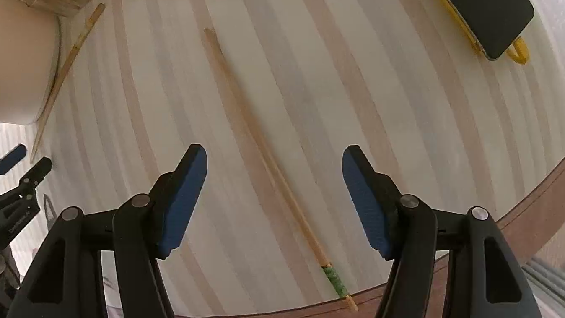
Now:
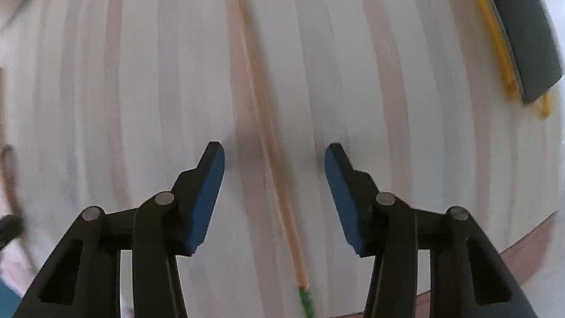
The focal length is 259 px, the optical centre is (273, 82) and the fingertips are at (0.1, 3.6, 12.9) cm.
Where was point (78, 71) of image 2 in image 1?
[116, 141]
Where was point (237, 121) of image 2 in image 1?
[241, 149]
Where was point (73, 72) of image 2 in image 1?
[112, 142]
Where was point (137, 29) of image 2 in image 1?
[150, 98]
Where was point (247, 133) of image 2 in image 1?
[250, 154]
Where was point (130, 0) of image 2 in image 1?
[138, 75]
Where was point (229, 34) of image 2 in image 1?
[217, 85]
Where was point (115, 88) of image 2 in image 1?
[148, 147]
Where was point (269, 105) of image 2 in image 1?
[261, 133]
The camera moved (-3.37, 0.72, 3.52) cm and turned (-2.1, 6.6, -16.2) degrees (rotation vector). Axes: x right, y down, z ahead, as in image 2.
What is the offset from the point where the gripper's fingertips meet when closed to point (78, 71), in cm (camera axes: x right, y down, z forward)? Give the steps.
Same point in image 1: (116, 141)
Lens distortion: too large to triangulate
Depth ≈ 14.7 cm
Right of the camera ≈ -14.0 cm
Down from the camera ≈ -0.7 cm
From the fingertips = (right, down, depth) − fingertips = (-14.0, -0.7, 14.7) − (0.1, 3.6, 12.9) = (-14.1, -4.3, 1.8) cm
Between the fingers? no
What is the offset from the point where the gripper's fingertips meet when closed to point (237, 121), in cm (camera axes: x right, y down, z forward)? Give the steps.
Same point in image 1: (241, 149)
Lens distortion: small
Without the rotation = (241, 149) rotated by (2.1, -6.6, 16.2) degrees = (194, 125)
Shift in x = 194 − 237 = -43 px
Pixels from centre = 194 − 273 = -79 px
Depth = (focal length × move right − pixels from centre × move ahead) / shift = (259 × (-3.37) − (-79) × 3.52) / (-43) = (-872.83 − (-278.08)) / (-43) = -594.75 / (-43) = 13.8 cm
Right of the camera = (x − centre x) × depth / focal length = (237 − 273) × 13.8 / 259 = -1.9 cm
Down from the camera = (y − centre y) × depth / focal length = (121 − 82) × 13.8 / 259 = 2.1 cm
From the fingertips = (right, down, depth) − fingertips = (-1.9, 2.1, 13.8) − (0.1, 3.6, 12.9) = (-2.0, -1.5, 0.9) cm
Between the fingers? maybe
